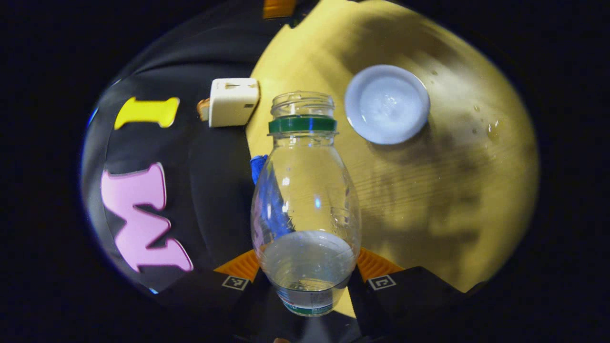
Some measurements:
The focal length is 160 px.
Q1. From the camera, how far is the surface at (256,77) (millimeters)?
A1. 431

Q2. Depth-wise, how much farther is the surface at (249,105) than the surface at (431,163) (millimeters)?
A2. 318

Q3. So how far away from us is the surface at (338,256) in this picture (millimeters)?
A3. 69

Q4. At what distance from the camera does the surface at (198,208) appear (millimeters)?
A4. 367

Q5. What's the 3D distance the surface at (240,219) to the surface at (338,256) (millimeters)?
A5. 448

Q6. The surface at (206,265) is how far from the surface at (256,77) (millimeters)?
A6. 726

Q7. Estimate how far the surface at (431,163) lies from the surface at (249,105) in the physical scene. I need it in millimeters.
A7. 515

Q8. So how far away from us is the surface at (206,265) in this picture (millimeters)?
A8. 298

